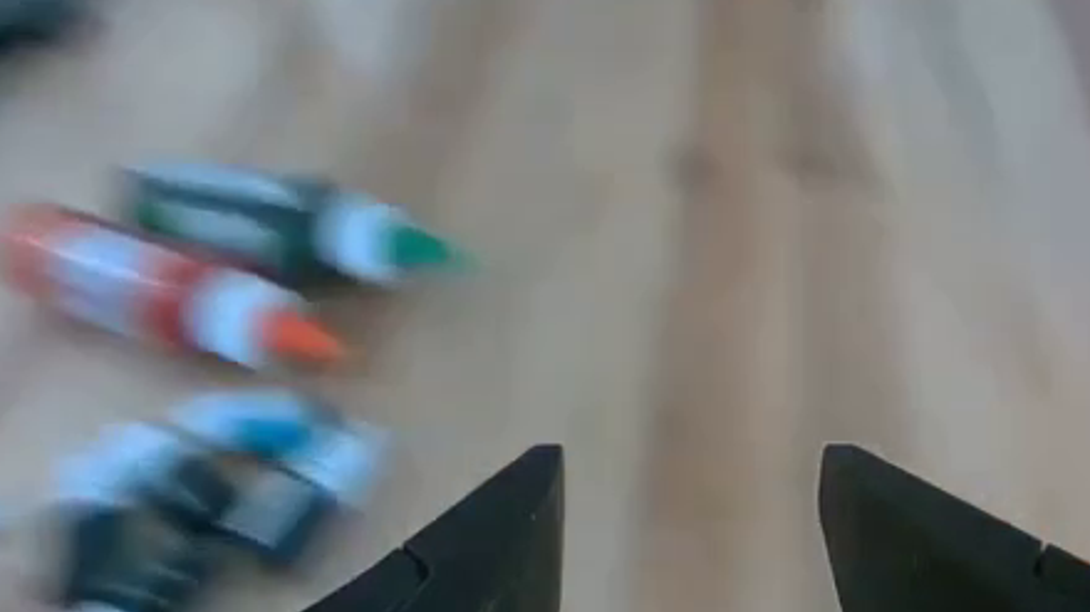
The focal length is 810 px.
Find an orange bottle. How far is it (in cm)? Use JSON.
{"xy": [127, 283], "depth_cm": 24.9}
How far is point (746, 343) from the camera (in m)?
0.270
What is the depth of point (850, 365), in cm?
26.3
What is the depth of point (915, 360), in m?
0.264
